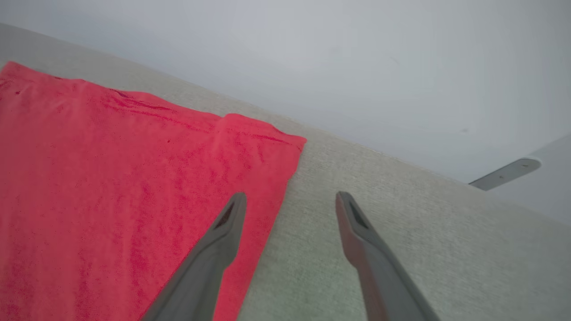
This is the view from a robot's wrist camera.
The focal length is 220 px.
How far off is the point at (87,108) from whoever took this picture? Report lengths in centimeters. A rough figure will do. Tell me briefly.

The distance between the lens and the point at (87,108) is 24 centimeters.

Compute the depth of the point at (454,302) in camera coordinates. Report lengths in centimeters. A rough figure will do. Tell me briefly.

The estimated depth of the point at (454,302) from the camera is 18 centimeters.

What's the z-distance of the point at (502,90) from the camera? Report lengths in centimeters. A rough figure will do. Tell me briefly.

Along the camera's viewing axis, the point at (502,90) is 26 centimeters out.

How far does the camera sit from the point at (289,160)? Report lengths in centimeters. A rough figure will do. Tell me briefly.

The point at (289,160) has a depth from the camera of 23 centimeters.

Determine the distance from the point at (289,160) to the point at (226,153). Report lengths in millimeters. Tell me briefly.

Between the point at (289,160) and the point at (226,153), the distance is 66 millimeters.

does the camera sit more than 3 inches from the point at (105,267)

Yes

